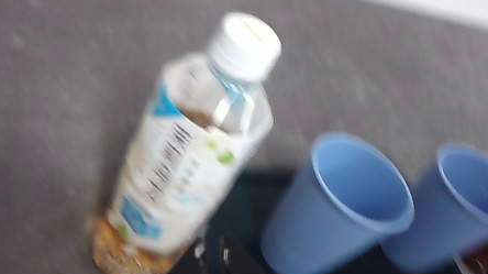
1. Need to know: does aligning with the pale bottle require a leftward move of the jaws?
Yes
2. find the forward offset of the pale bottle from the fingertips along the gripper's axis
Use millimetres. Just the number.
138
